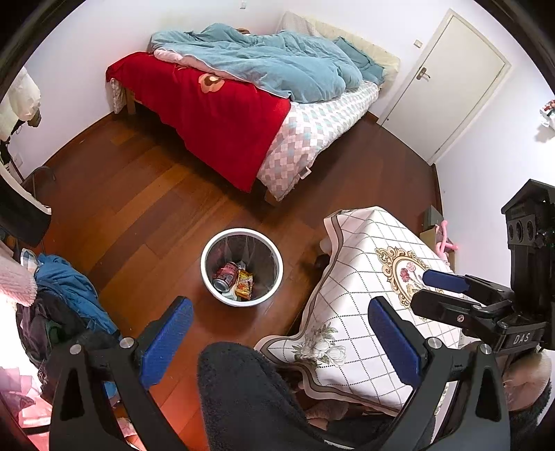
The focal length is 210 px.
The white patterned cloth near <365, 295> nearer to the lens than the bed near <243, 104>? yes
Which one is more distant from the lens: point <315, 200> or the yellow snack wrapper near <245, 284>? point <315, 200>
Who's closer to the camera, point <239, 256> or point <170, 127>? point <239, 256>
From where this photo was taken, how far away is point <439, 212>, in cm? 159.9 centimetres
What's the range from the camera to point <438, 252>, in cm? 107.5 centimetres
What depth would a depth sensor at the camera report for point <435, 166>, in cm? 205.9 centimetres
How far off is point <125, 217> from whoever took this picture, in cm? 81.3 centimetres
